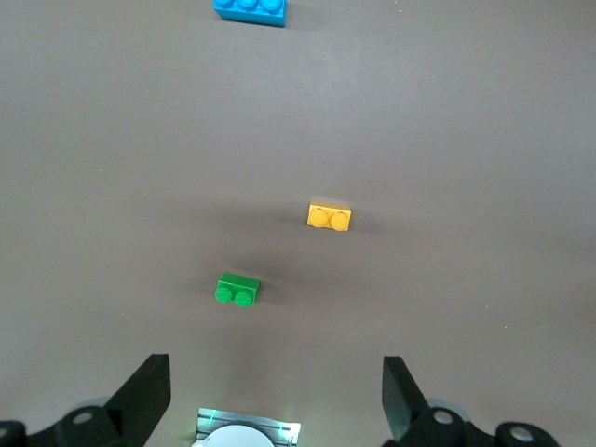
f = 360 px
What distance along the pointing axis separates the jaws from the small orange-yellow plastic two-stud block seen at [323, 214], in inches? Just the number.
15.1
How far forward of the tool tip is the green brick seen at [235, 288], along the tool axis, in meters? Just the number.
0.416
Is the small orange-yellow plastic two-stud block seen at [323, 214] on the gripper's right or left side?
right
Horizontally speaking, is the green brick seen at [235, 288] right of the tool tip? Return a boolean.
false
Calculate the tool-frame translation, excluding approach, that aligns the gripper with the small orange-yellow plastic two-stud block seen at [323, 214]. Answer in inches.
right: 1.7, then up: 1.9
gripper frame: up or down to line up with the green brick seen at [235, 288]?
down
